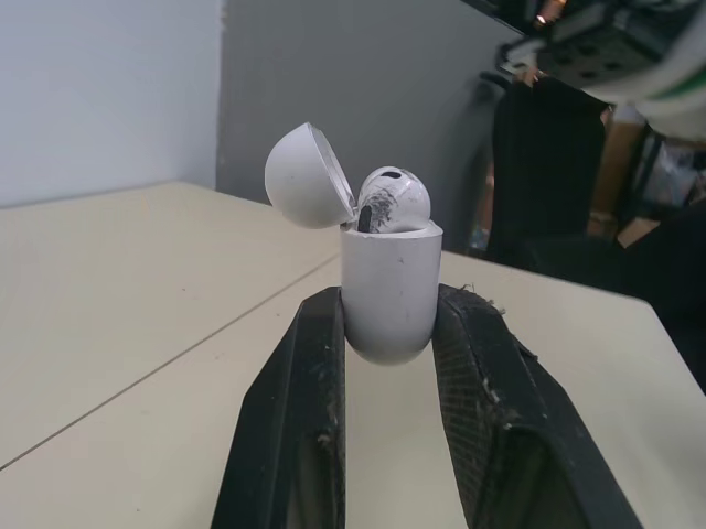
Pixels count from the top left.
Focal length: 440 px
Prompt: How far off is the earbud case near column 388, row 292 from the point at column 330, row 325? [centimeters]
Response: 1.3

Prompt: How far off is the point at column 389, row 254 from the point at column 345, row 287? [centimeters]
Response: 1.3

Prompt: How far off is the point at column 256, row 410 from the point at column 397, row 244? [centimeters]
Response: 3.7

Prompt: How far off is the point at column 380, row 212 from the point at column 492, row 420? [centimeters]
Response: 4.2

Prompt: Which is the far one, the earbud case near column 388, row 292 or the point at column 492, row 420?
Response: earbud case near column 388, row 292

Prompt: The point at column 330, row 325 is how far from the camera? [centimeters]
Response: 7.7

